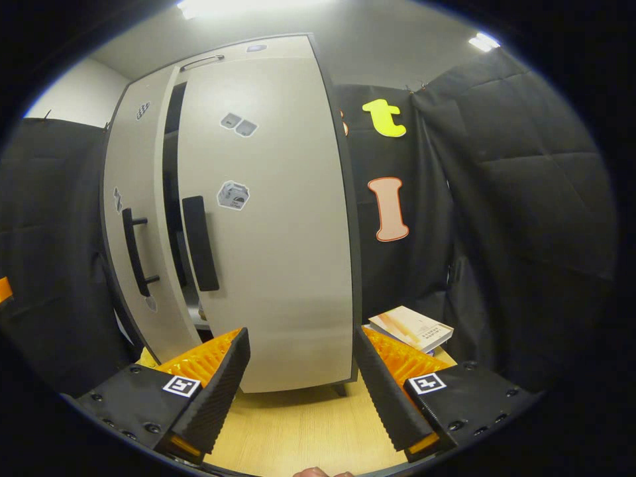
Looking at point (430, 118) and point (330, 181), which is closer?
point (330, 181)

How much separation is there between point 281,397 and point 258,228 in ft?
1.703

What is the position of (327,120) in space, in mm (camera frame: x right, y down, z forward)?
(20, -214, 287)

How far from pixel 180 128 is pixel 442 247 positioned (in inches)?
40.65

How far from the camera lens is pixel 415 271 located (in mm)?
883

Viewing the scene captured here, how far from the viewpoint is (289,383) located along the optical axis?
0.330m

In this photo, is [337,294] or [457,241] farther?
[457,241]

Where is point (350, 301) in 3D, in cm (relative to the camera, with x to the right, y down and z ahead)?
(5.4, 11.5, 32.6)

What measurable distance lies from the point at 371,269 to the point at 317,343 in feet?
1.785

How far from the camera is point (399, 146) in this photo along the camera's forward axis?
32.94 inches

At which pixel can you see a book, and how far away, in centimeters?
(411, 328), 58.3 centimeters

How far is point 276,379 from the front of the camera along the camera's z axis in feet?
1.051

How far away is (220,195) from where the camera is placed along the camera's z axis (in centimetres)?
25.8

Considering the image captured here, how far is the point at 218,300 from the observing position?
0.893ft

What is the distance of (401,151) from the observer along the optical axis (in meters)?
0.838

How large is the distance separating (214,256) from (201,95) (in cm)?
29.8

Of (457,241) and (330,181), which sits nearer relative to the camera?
(330,181)

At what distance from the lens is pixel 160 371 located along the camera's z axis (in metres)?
0.056
